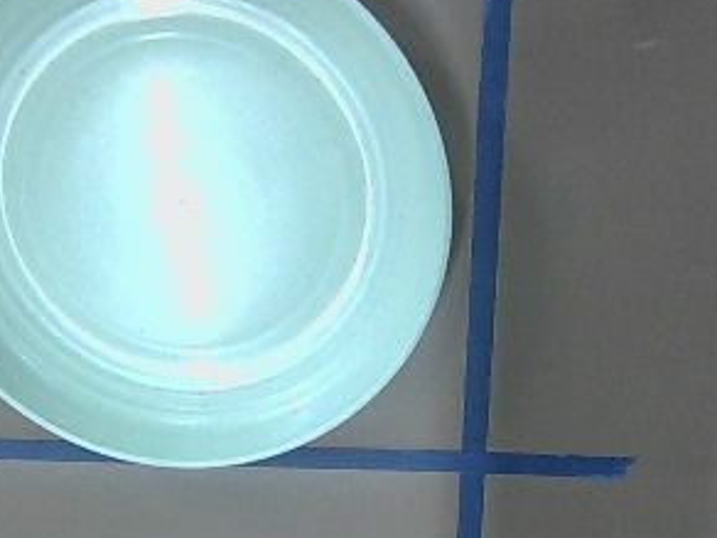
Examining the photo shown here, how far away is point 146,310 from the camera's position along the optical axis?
1.417 ft

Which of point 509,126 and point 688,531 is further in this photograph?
point 688,531

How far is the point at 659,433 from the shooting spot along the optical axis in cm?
44.7

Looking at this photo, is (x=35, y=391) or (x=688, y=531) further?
(x=688, y=531)

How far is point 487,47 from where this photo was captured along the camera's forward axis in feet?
1.322

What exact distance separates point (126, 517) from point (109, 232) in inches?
5.00

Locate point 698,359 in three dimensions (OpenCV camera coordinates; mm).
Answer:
(128, 34, 436)

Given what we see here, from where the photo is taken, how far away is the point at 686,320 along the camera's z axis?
0.431 m

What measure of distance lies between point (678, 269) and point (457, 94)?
103 mm

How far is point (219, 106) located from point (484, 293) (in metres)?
0.119

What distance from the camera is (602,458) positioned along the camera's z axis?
0.451 metres

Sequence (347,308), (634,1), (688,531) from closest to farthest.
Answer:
1. (634,1)
2. (347,308)
3. (688,531)

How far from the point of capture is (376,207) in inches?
16.15

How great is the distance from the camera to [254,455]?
0.428 meters

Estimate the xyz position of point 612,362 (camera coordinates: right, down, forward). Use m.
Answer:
(0.096, 0.036, 0.438)

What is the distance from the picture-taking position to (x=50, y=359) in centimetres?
43.3

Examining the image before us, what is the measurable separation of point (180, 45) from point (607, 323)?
7.29 inches

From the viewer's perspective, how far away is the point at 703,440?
0.447 m

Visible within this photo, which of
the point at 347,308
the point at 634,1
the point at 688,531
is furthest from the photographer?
the point at 688,531

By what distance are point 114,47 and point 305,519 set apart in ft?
0.662

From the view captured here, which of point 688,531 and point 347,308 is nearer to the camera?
point 347,308

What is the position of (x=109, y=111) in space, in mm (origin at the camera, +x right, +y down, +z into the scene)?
(-88, -55, 409)

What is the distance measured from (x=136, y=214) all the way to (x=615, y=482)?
0.701ft
